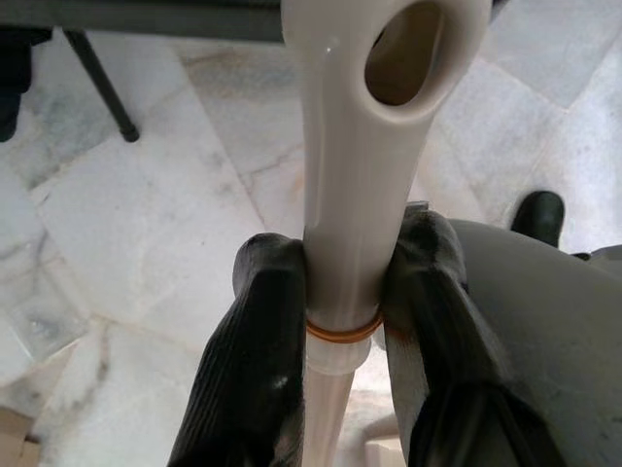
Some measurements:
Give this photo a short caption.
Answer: Dark gripper fingers around a cream handle
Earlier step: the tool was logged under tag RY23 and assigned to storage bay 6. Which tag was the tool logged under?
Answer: The tool was logged under tag RY23.
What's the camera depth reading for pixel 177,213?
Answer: Somewhere near 622 mm.
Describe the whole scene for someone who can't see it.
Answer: Two dark gripper fingers close around a glossy cream pole that has an oval hole near the top and an orange-brown ring lower down. Below is a floor of pale, veined marble-like tiles. A dark bar and a thin dark leg are at the upper left, and a large rounded grey shape is at the right.
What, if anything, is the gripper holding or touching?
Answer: It is gripping a cream plastic pole with a hole near its end.
